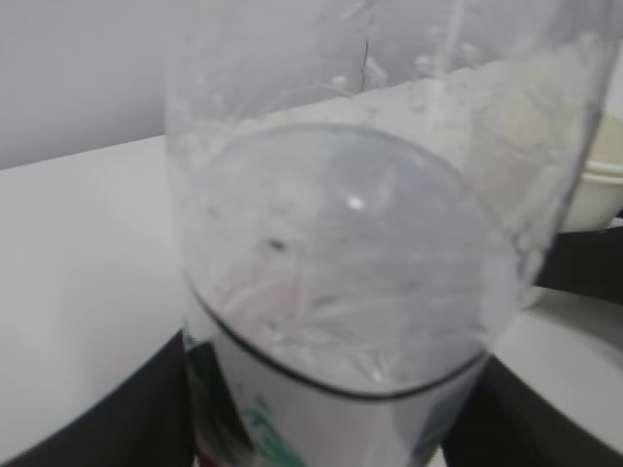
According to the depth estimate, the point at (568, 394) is 0.228 metres from the camera.
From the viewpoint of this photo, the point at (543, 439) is 0.078 metres away.
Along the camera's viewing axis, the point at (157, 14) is 0.352 metres out.
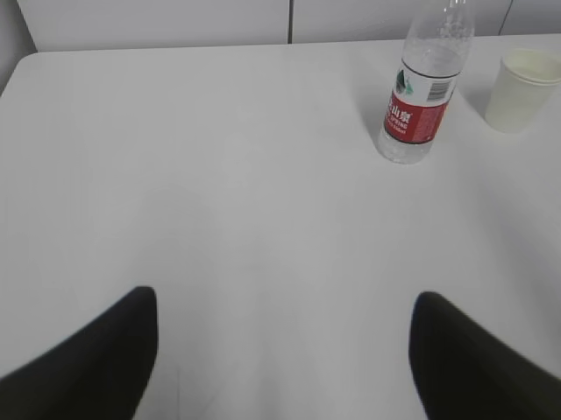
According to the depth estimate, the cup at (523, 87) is 0.511 metres from the camera.
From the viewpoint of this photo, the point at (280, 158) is 0.519 metres away.
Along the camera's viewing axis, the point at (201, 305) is 0.385 metres out.
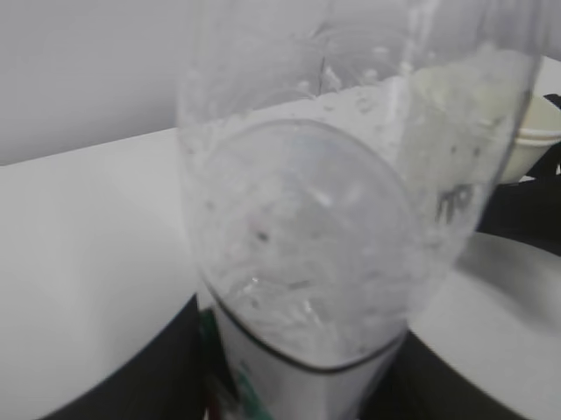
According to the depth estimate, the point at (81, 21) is 0.319 metres from the camera.
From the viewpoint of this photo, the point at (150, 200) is 0.306 metres away.
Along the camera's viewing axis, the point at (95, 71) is 0.343 metres out.
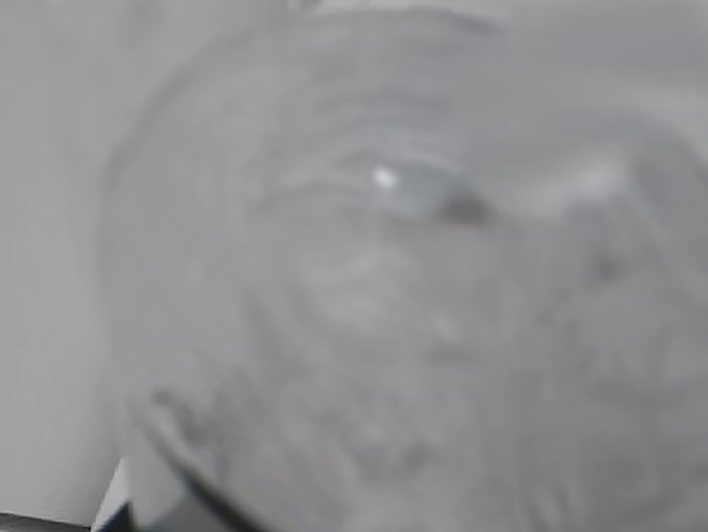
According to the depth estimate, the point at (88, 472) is 0.356 metres from the camera.
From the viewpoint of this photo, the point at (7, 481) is 0.330 metres away.
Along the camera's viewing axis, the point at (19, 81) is 0.312 metres out.
